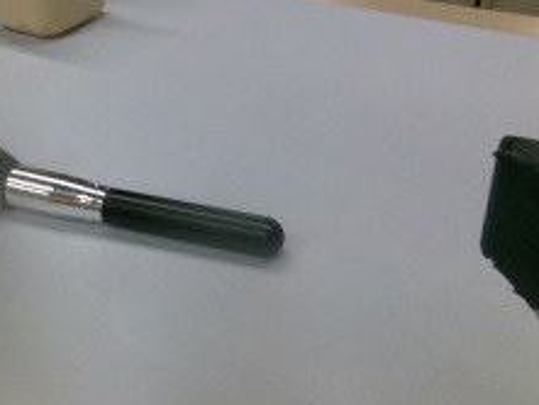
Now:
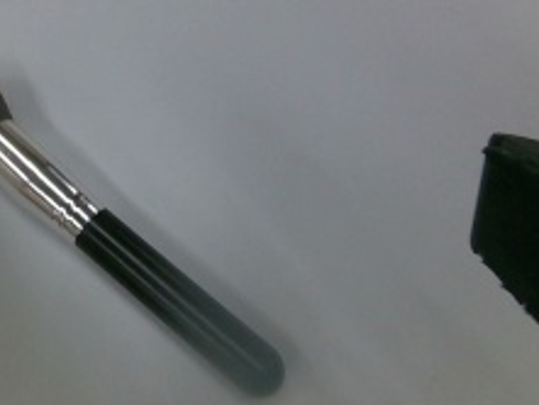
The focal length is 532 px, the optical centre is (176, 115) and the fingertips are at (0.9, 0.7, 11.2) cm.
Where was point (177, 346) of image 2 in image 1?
[192, 254]
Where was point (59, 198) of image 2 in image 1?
[80, 190]
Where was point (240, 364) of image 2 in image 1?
[248, 232]
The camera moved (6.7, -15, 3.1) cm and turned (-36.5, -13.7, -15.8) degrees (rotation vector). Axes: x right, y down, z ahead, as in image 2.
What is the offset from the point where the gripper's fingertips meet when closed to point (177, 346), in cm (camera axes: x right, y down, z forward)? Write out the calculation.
In image 1: (192, 254)
Lens distortion: small
Corrected for the turn = (192, 254) rotated by (36.5, 13.7, 15.8) degrees = (337, -78)
Disparity in y = -78 - 346 = -424 px
Pixels from centre = -78 - 115 = -193 px
Depth = (focal length * move down - pixels from centre * move ahead) / disparity = (532 * (-15) - (-193) * 3.1) / (-424) = (-7980 - (-598.3)) / (-424) = -7381.7 / (-424) = 17.4 cm
Right of the camera = (x - centre x) * depth / focal length = (177 - 176) * 17.4 / 532 = 0.0 cm
Down from the camera = (y - centre y) * depth / focal length = (346 - 115) * 17.4 / 532 = 7.6 cm
Offset = (right, down, depth) - fingertips = (0.0, 7.6, 17.4) - (0.9, 0.7, 11.2) = (-0.9, 6.9, 6.2) cm
Would the fingertips close on that exact spot? no
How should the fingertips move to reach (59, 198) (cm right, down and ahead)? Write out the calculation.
In image 1: (80, 190)
Lens distortion: small
Corrected for the turn = (80, 190) rotated by (36.5, 13.7, 15.8) degrees = (241, -184)
Disparity in y = -184 - 198 = -382 px
Pixels from centre = -184 - 115 = -299 px
Depth = (focal length * move down - pixels from centre * move ahead) / disparity = (532 * (-15) - (-299) * 3.1) / (-382) = (-7980 - (-926.9)) / (-382) = -7053.1 / (-382) = 18.5 cm
Right of the camera = (x - centre x) * depth / focal length = (59 - 176) * 18.5 / 532 = -4.1 cm
Down from the camera = (y - centre y) * depth / focal length = (198 - 115) * 18.5 / 532 = 2.9 cm
Offset = (right, down, depth) - fingertips = (-4.1, 2.9, 18.5) - (0.9, 0.7, 11.2) = (-5.0, 2.2, 7.3) cm
Would the fingertips close on that exact spot? no
